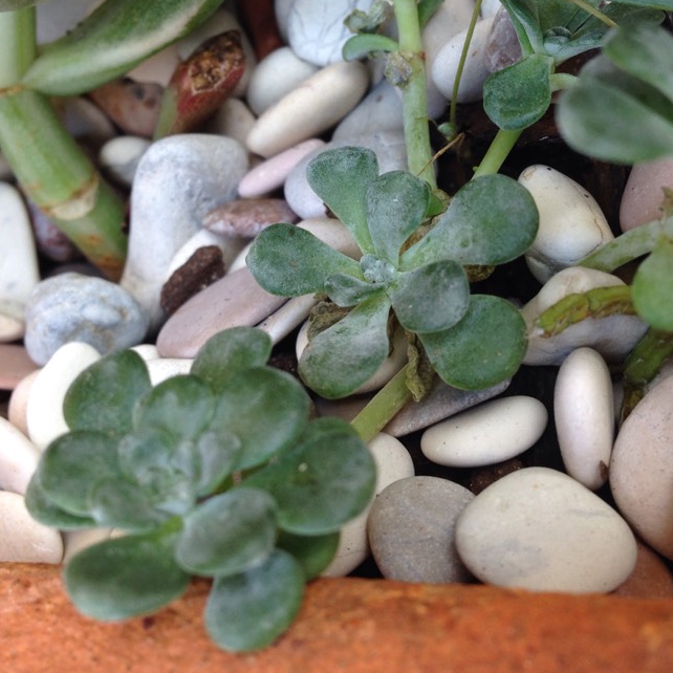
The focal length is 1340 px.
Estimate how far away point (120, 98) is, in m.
0.35
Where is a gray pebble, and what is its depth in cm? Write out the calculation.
Pixel: (82, 316)
Edge pixels: (26, 318), (146, 313)
Size in pixels = √((146 − 26)² + (318 − 313)²) = 120 px
True size ≈ 2.7 cm
Depth = focal length × true size / size in pixels = 1340 × 2.7 / 120 = 30.2 cm
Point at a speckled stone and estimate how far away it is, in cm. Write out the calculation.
Pixel: (418, 529)
Edge pixels: (417, 476), (419, 582)
Size in pixels = √((419 − 417)² + (582 − 476)²) = 106 px
True size ≈ 1.9 cm
Depth = focal length × true size / size in pixels = 1340 × 1.9 / 106 = 24.0 cm
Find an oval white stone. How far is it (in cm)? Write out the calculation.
Pixel: (545, 535)
Edge pixels: (459, 520), (635, 551)
Size in pixels = √((635 − 459)² + (551 − 520)²) = 179 px
True size ≈ 3.0 cm
Depth = focal length × true size / size in pixels = 1340 × 3.0 / 179 = 22.5 cm
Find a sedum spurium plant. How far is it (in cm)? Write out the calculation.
Pixel: (199, 489)
Edge pixels: (36, 473), (366, 504)
Size in pixels = √((366 − 36)² + (504 − 473)²) = 331 px
True size ≈ 5.1 cm
Depth = focal length × true size / size in pixels = 1340 × 5.1 / 331 = 20.6 cm
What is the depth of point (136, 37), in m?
0.31
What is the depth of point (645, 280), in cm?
21.0
